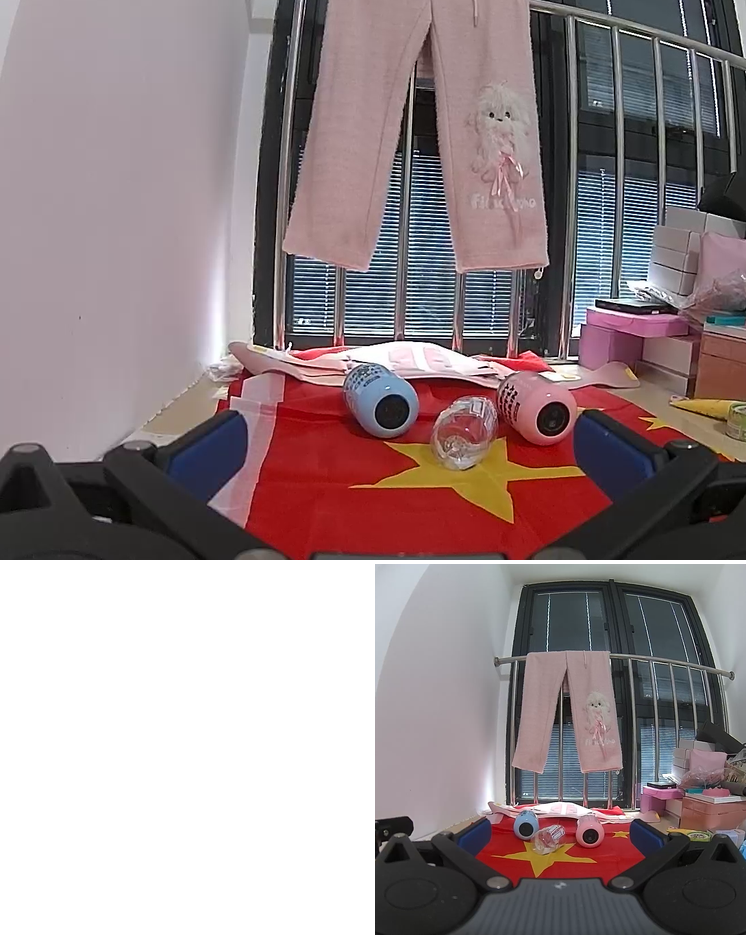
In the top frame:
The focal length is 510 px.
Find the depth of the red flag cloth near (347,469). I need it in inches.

20.3 in.

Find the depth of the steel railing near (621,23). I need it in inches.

43.7 in.

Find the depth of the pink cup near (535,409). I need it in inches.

23.4 in.

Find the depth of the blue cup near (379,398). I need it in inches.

24.1 in.

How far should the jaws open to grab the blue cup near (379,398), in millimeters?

79 mm.

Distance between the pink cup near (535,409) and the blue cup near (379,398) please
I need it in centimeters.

18.9 cm.

